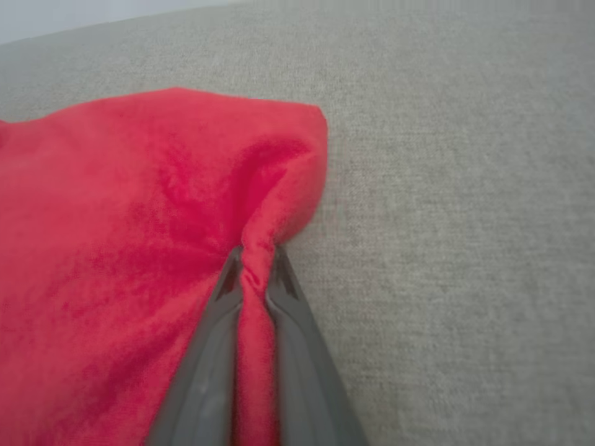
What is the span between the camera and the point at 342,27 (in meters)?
0.199

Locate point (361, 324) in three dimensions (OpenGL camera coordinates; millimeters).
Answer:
(19, -30, -89)

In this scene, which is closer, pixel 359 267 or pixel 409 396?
pixel 409 396

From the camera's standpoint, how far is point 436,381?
0.079 meters

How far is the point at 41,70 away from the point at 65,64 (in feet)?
0.065

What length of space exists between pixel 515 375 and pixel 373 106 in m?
0.114

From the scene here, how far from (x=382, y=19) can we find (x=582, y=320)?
19.7cm

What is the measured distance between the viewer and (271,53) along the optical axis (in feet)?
0.605

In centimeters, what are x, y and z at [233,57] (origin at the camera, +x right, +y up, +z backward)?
(-3.9, 10.0, -18.7)

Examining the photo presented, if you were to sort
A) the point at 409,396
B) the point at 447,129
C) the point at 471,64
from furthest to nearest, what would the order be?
the point at 471,64
the point at 447,129
the point at 409,396

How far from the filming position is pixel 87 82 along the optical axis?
0.189 metres

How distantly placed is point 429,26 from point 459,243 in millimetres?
153

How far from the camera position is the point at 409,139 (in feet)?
0.424

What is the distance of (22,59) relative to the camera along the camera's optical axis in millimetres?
243

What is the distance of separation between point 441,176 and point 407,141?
0.021m

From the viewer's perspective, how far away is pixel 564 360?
0.263 ft

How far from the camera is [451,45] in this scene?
0.569 ft

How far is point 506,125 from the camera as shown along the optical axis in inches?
5.13

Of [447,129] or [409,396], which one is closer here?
[409,396]

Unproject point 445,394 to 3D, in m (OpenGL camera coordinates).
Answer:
(0.038, -0.044, -0.078)

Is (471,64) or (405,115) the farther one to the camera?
(471,64)

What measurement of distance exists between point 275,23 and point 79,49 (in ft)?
0.529

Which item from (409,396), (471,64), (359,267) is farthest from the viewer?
(471,64)
